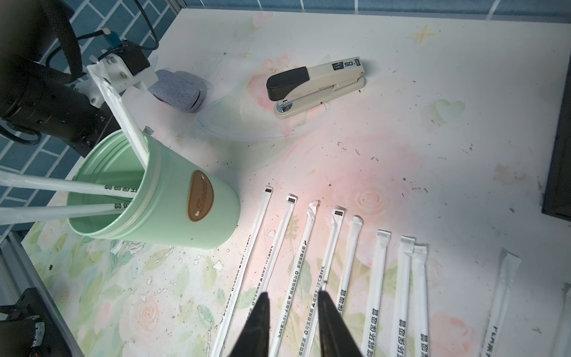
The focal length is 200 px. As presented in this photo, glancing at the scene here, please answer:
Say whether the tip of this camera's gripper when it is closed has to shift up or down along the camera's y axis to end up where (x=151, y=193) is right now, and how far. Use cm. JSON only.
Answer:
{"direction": "up", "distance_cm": 4.3}

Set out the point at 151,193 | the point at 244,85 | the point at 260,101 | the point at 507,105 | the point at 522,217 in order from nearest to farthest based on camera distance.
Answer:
the point at 151,193 < the point at 522,217 < the point at 507,105 < the point at 260,101 < the point at 244,85

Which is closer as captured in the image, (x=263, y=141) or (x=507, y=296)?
(x=507, y=296)

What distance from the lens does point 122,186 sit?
235 millimetres

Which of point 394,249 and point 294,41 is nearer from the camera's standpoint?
point 394,249

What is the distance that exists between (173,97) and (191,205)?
0.30 m

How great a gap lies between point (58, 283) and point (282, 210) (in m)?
0.48

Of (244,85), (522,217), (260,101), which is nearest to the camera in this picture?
(522,217)

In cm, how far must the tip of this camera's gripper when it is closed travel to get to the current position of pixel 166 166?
17.0

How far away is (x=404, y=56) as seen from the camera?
32.0 centimetres

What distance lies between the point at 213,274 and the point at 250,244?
0.07 metres

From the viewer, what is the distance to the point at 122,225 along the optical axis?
0.17 m

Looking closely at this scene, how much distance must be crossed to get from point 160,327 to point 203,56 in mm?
523

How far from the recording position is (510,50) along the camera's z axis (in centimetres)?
27.4

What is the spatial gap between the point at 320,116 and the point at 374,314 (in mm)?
266

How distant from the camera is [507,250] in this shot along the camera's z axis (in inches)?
8.24

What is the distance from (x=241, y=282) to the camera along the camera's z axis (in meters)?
0.28

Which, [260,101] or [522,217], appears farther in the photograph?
[260,101]

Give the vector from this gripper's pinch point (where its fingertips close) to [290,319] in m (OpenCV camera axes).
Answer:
(0.002, 0.105, 0.154)

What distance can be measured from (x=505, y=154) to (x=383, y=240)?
17.2 centimetres

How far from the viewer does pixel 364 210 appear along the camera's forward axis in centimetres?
26.4

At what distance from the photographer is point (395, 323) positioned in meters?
0.22

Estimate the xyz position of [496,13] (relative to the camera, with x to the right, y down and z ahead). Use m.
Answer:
(0.315, -0.244, 0.304)

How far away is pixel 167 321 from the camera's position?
0.980 feet

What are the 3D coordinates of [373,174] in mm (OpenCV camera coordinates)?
(118, -14, 276)

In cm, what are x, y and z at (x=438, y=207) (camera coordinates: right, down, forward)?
(18.0, 2.5, 24.0)

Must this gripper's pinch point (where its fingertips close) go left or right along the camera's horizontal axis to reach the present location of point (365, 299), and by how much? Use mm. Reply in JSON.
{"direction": "right", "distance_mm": 90}
